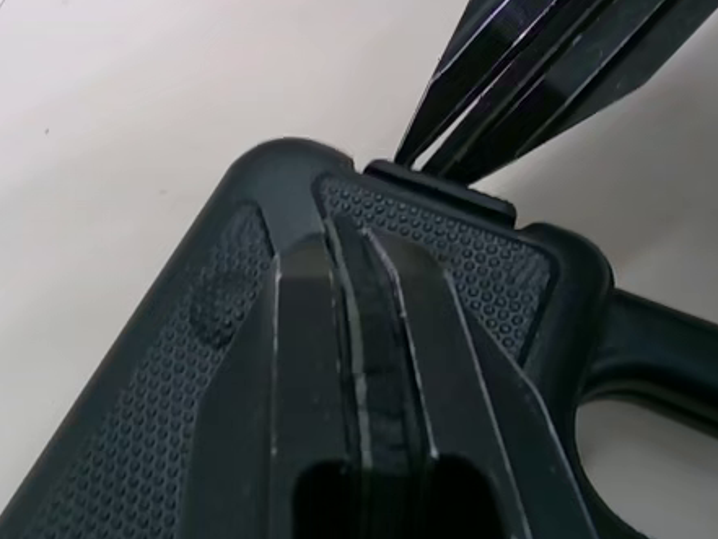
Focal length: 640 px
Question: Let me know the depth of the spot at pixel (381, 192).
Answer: I'd estimate 10.6 cm.

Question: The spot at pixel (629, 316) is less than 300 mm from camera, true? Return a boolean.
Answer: True

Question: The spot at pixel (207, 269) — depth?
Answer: It's 10.4 cm away.

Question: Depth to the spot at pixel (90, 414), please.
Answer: 9.3 cm from the camera.

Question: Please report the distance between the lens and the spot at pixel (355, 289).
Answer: Roughly 7.2 cm.

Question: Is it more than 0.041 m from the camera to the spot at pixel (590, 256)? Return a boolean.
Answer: True

